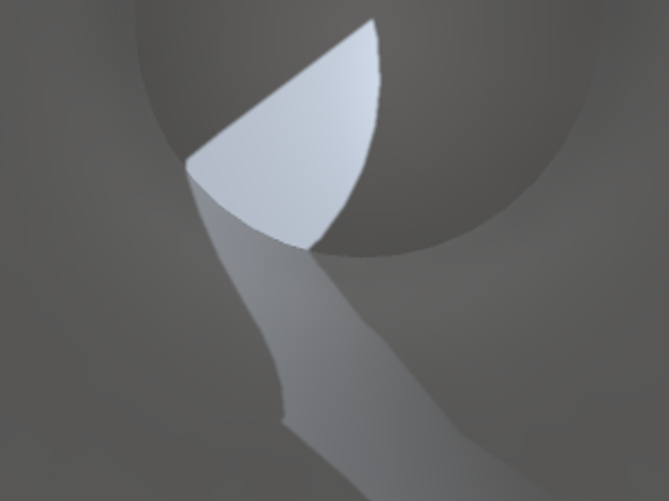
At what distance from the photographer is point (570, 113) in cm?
11.6

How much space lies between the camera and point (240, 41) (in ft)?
0.380

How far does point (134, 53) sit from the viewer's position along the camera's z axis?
11.5 centimetres

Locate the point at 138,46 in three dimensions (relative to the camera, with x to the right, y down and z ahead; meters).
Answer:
(-0.036, -0.038, 0.117)

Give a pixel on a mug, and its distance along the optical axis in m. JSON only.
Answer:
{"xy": [340, 206], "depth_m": 0.121}

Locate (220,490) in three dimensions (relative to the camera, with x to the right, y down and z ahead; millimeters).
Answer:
(-7, 15, 40)

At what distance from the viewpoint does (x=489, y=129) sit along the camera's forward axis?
117 mm

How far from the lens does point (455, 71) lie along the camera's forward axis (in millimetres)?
116

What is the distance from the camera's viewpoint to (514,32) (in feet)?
0.375

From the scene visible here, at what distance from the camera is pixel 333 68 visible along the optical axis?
0.381ft

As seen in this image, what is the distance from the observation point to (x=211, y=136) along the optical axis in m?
0.119
